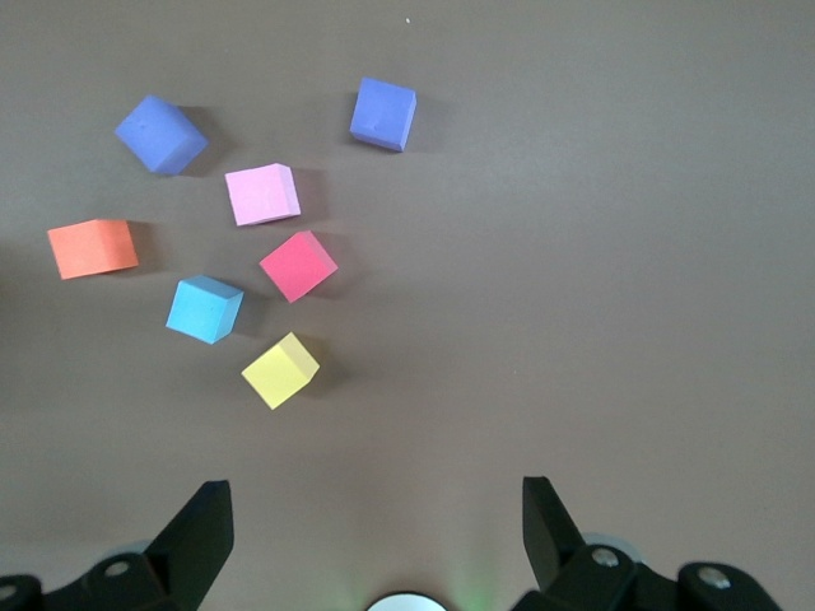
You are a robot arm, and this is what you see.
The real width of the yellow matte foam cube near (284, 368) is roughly 7.7 cm.
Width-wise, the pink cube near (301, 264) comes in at 6.9 cm.
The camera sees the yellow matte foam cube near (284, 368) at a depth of 59.5 cm.
